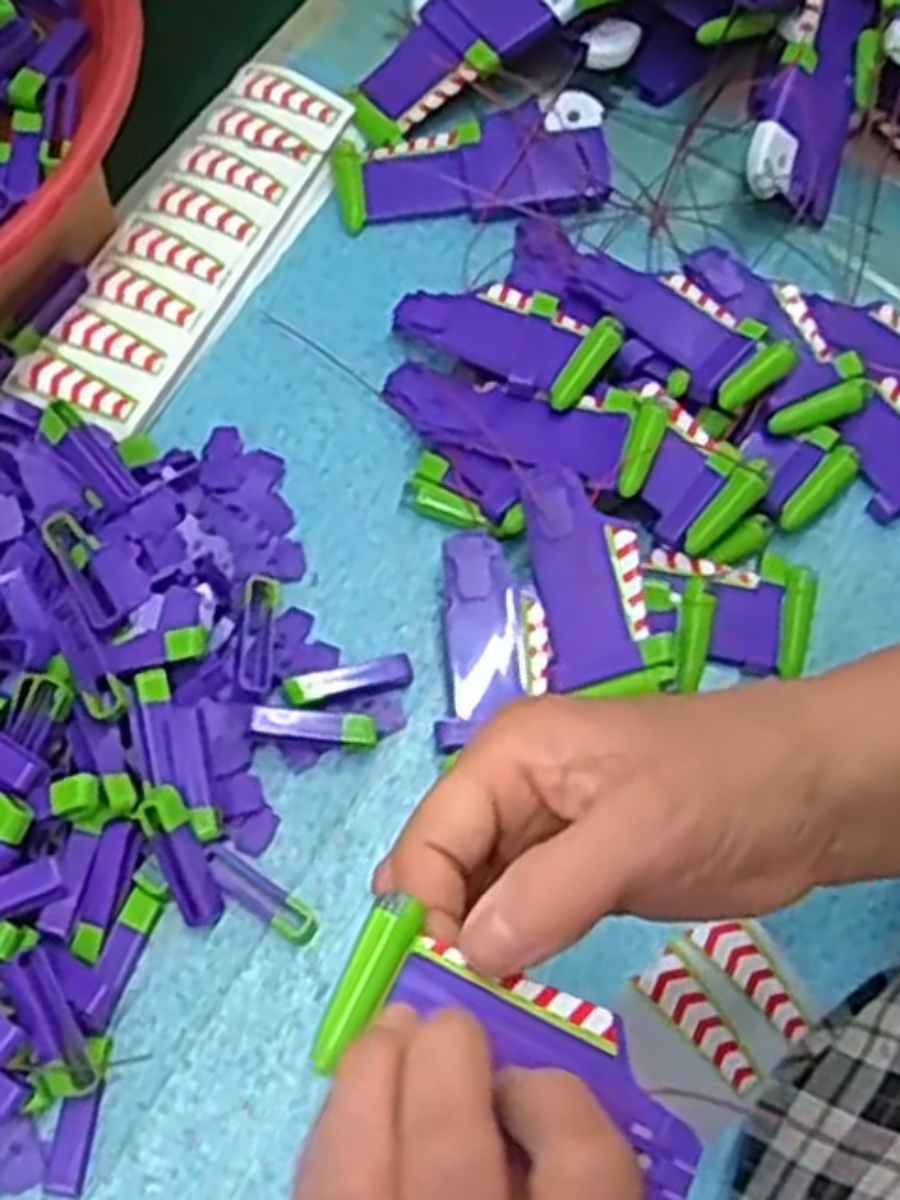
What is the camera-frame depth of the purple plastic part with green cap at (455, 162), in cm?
54.1
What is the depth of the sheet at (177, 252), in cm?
52.0
